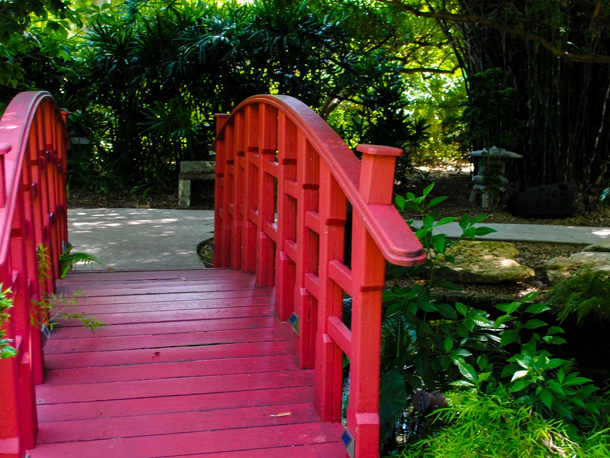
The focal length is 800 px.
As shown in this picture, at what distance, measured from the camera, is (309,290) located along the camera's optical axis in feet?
9.55

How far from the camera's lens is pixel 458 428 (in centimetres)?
257

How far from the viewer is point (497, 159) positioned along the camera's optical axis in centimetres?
750

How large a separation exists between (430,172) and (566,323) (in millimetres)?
6031

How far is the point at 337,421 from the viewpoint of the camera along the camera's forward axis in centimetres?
270

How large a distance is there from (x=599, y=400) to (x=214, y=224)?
276 centimetres

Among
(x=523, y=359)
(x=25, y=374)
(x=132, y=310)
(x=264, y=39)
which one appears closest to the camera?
(x=25, y=374)

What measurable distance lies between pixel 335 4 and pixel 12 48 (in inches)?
84.5

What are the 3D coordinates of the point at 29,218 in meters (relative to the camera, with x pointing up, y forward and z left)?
(0.04, 3.00, 1.01)

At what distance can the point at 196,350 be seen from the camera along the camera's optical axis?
3.19 m

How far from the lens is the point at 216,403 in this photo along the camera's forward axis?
282cm

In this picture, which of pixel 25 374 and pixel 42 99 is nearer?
pixel 25 374

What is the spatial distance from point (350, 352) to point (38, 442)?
40.8 inches

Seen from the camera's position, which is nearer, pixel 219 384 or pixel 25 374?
pixel 25 374

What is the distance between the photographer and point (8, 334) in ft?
7.12

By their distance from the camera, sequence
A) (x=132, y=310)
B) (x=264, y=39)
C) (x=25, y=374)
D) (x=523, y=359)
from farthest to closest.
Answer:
(x=264, y=39), (x=132, y=310), (x=523, y=359), (x=25, y=374)

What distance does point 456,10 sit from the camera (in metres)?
7.28

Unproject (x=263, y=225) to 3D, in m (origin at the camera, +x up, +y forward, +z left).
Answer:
(0.02, 3.74, 0.19)

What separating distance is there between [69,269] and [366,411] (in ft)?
8.47

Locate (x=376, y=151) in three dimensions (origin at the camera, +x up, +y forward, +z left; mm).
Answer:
(214, 2210, -198)

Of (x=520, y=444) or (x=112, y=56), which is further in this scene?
(x=112, y=56)

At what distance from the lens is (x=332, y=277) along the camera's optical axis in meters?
2.61

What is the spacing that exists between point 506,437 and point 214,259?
2688 mm
